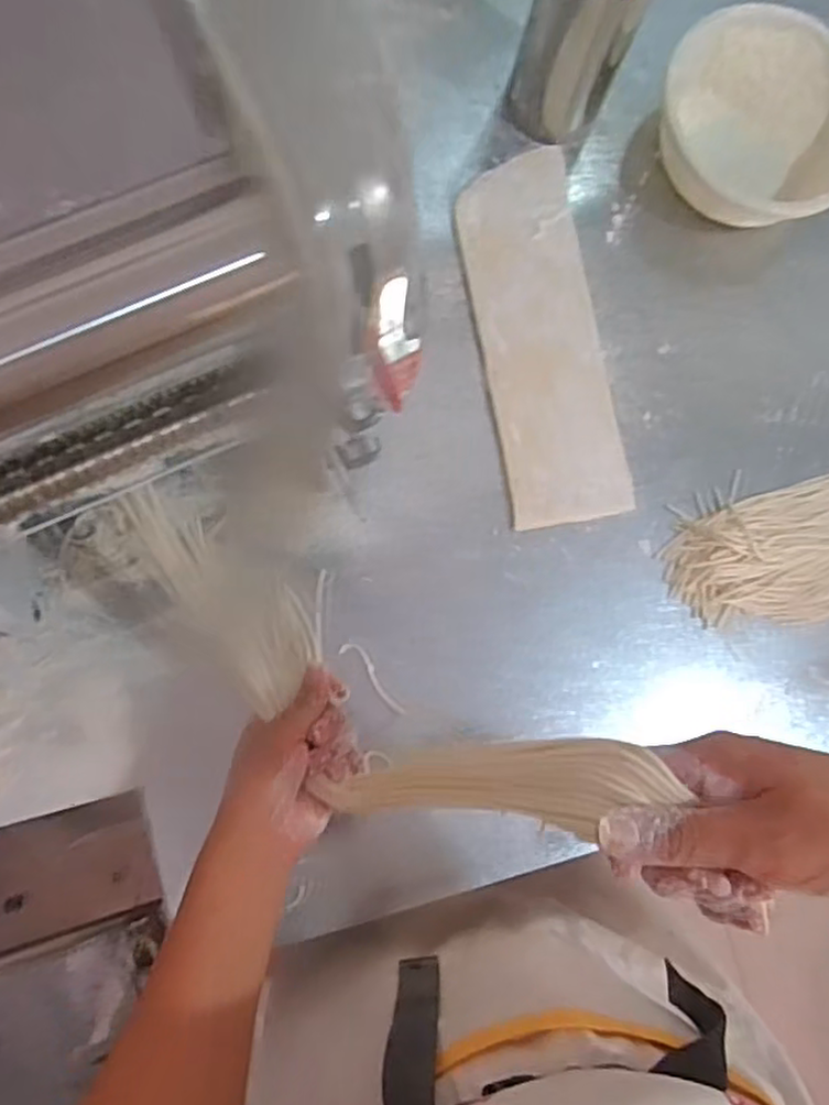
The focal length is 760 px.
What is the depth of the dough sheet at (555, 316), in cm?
68.0
